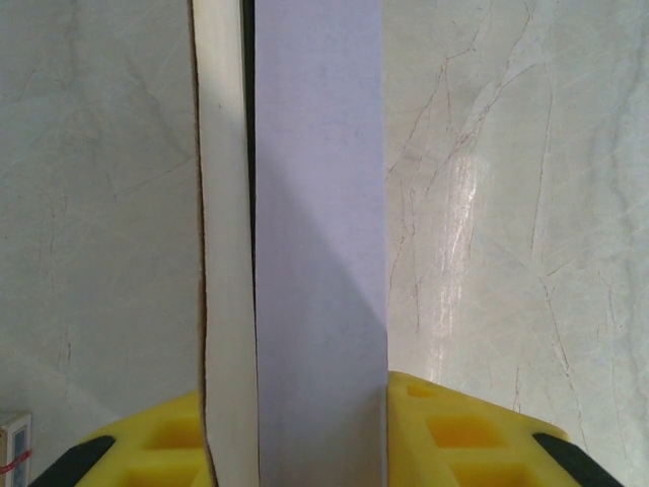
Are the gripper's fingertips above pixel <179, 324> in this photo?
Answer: No.
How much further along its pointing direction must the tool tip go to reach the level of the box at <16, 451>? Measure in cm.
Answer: Something like 5.2 cm.
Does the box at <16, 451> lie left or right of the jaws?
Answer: Hmm, left.
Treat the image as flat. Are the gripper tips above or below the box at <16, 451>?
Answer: In the image, the gripper tips are above the box at <16, 451>.
